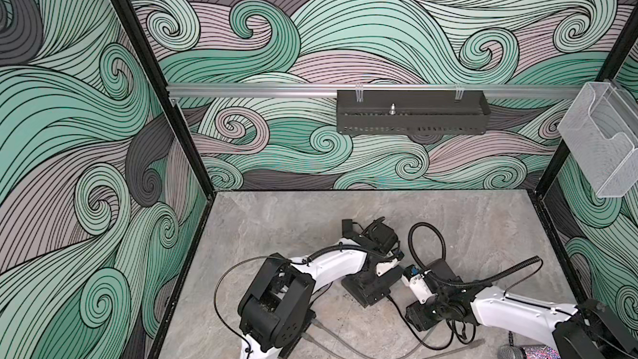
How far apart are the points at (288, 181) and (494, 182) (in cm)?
74.8
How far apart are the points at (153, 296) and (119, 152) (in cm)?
39.1
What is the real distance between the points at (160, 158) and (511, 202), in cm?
113.4
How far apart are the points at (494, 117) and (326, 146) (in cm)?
53.7
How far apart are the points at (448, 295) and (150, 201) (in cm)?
81.1
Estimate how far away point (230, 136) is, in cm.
112.3
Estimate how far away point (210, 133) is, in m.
1.11
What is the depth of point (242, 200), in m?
1.23
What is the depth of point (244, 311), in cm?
56.1
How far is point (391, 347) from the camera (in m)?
0.89
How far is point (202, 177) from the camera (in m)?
1.21
